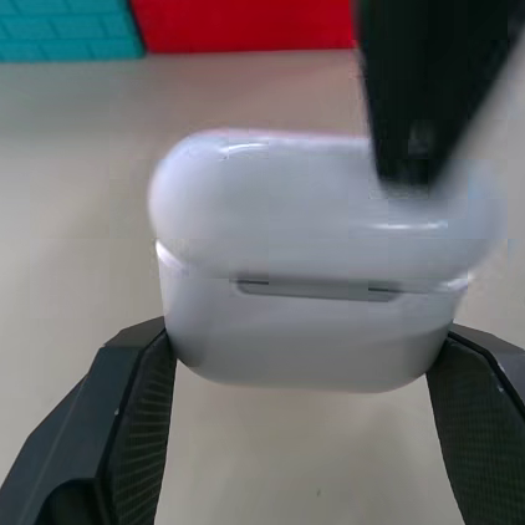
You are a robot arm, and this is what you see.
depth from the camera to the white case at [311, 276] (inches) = 2.8
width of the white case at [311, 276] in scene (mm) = 46
